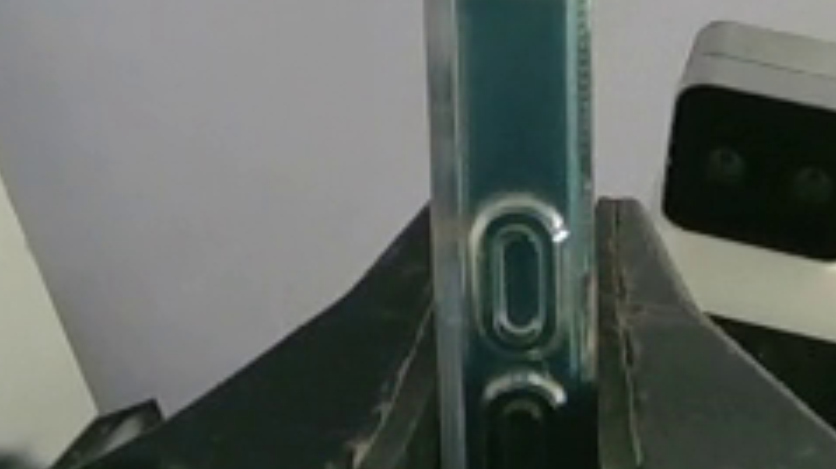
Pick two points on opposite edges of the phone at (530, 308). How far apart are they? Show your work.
Real span ≈ 1.0 cm
Opposite edges: (435, 310), (593, 308)
Span in pixels = √((593 − 435)² + (310 − 308)²) = 158 px
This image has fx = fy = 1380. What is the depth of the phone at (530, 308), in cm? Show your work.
Depth = focal length × real span / span in pixels = 1380 × 1.0 / 158 = 8.7 cm
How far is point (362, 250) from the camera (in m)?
0.876
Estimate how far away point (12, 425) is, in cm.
74.5
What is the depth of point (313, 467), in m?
0.076
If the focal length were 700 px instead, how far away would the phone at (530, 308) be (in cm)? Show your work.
Depth = focal length × real span / span in pixels = 700 × 1.0 / 158 = 4.4 cm
